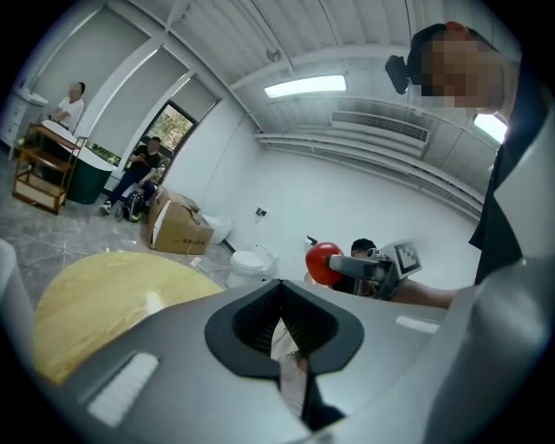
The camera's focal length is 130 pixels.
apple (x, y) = 323,263
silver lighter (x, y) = Not in this picture.
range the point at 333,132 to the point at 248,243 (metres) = 2.42
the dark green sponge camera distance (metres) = Not in the image.
